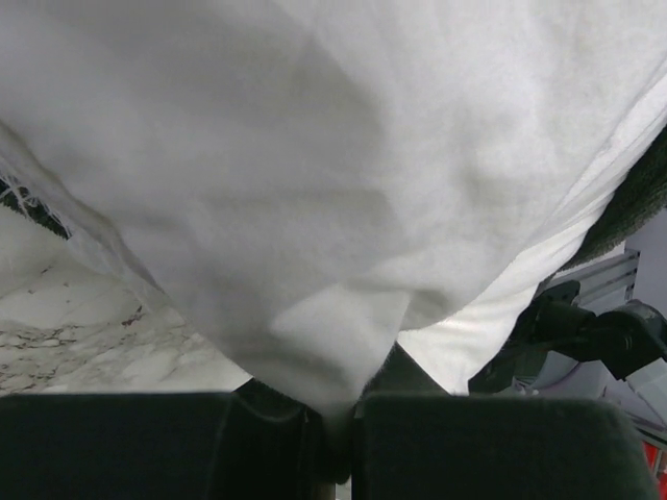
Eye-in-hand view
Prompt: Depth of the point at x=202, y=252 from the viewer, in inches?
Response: Depth: 3.1 in.

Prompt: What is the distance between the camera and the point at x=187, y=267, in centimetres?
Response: Its depth is about 8.1 cm.

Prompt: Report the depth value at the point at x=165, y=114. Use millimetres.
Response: Depth: 78 mm.

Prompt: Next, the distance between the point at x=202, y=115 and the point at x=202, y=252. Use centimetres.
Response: About 2.3 cm apart.

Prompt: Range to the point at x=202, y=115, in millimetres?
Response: Approximately 77 mm.

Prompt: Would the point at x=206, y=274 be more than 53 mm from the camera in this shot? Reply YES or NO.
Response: YES

